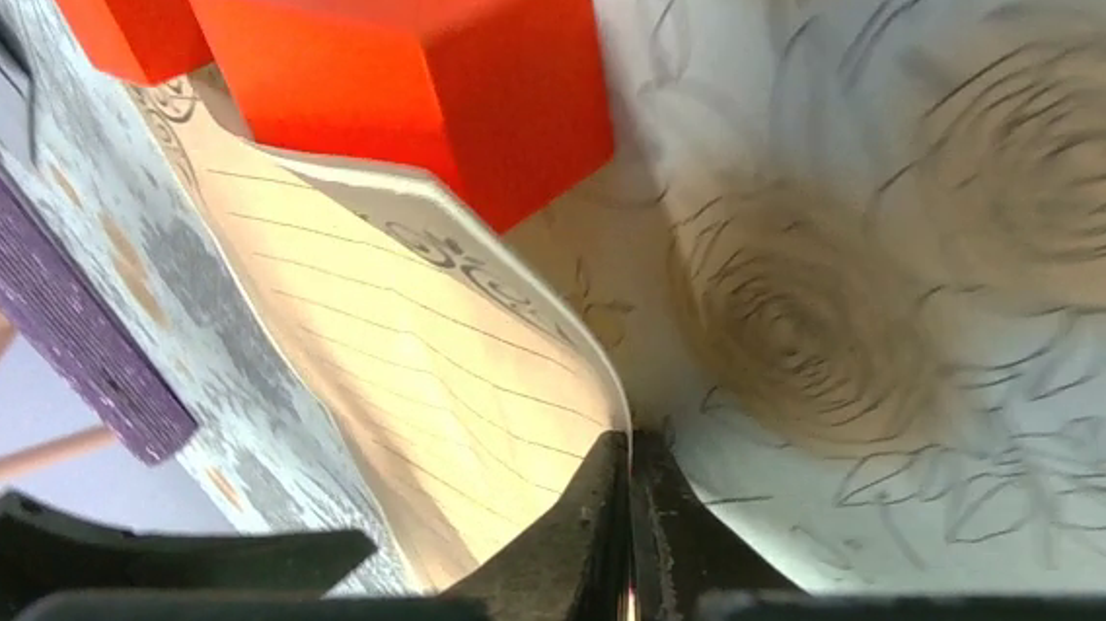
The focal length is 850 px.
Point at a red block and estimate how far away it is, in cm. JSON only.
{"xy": [407, 49], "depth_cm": 8.5}
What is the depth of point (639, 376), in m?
0.140
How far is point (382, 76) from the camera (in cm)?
9.1
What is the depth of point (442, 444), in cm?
21.1
